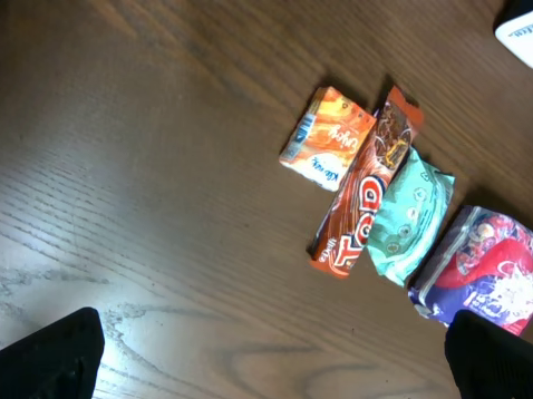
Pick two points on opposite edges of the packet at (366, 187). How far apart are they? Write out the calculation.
Physical size: about 16.9 cm
Opposite edges: (325, 271), (408, 103)
Size in the image = sqrt((408 - 325)^2 + (271 - 103)^2) = 187 px
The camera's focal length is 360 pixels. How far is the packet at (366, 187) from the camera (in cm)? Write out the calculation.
Depth = focal length * physical size / size in the image = 360 * 16.9 / 187 = 32.5 cm
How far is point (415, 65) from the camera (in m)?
0.335
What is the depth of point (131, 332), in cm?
31.5
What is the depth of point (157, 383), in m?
0.335
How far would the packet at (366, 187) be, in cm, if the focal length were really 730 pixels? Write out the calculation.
Depth = focal length * physical size / size in the image = 730 * 16.9 / 187 = 66.0 cm
